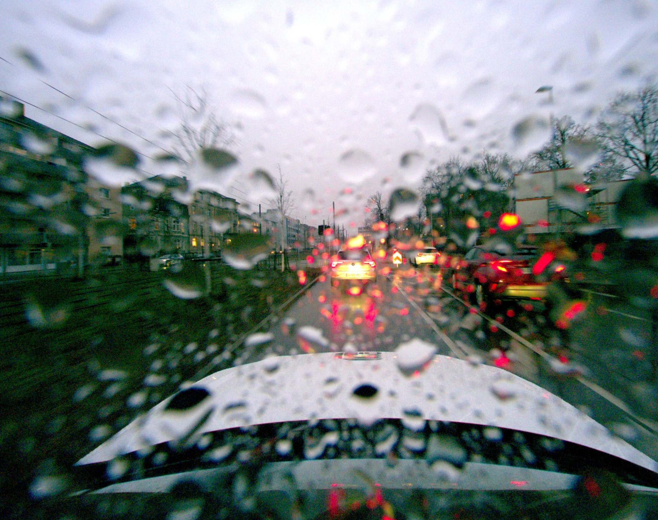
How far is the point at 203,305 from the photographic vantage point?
7849 mm

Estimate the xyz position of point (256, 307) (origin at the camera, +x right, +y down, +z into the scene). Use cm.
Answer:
(-167, 108, 712)

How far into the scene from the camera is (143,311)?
747cm

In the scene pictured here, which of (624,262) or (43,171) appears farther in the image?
(43,171)

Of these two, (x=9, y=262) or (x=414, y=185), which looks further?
(x=9, y=262)

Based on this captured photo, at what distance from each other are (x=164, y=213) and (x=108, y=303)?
55660 mm

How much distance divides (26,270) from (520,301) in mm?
48648

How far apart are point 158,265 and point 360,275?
2129cm

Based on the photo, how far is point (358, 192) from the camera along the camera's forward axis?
31174 mm

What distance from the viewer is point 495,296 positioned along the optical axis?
5877mm

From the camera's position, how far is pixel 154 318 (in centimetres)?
700

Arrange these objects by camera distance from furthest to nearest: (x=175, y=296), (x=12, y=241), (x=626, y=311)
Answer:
(x=12, y=241), (x=175, y=296), (x=626, y=311)

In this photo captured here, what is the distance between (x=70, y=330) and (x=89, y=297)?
5918mm

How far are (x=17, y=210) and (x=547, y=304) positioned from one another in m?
46.8

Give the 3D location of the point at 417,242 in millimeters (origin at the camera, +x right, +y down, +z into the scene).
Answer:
(5639, -1078, 17722)

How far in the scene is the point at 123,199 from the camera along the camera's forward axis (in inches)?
2159

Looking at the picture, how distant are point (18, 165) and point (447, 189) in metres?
52.7

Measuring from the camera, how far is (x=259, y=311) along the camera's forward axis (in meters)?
6.64

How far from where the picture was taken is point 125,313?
25.6ft

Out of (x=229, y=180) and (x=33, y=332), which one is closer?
(x=33, y=332)

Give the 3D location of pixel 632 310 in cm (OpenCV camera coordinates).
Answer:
(656, 108, 577)

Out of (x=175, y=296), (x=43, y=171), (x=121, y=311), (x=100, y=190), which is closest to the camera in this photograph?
(x=121, y=311)

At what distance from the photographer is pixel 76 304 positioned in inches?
388
